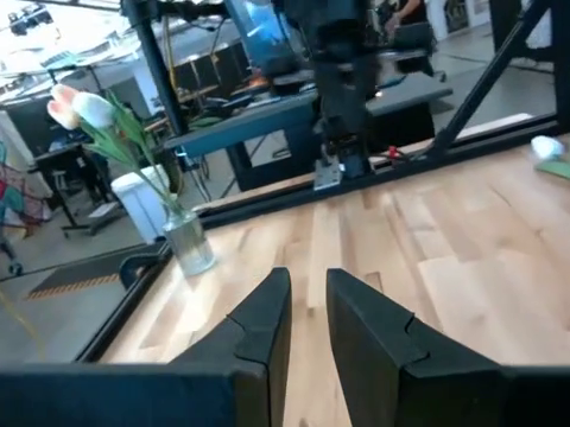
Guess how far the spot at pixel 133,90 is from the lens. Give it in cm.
509.7 centimetres.
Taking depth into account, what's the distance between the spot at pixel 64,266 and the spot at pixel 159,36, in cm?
314.4 centimetres.
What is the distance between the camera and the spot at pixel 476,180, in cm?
59.3 centimetres.
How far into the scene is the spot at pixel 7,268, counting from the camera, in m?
3.928 metres.
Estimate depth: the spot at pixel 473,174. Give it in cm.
61.5 centimetres.
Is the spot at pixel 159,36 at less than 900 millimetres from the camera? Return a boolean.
False
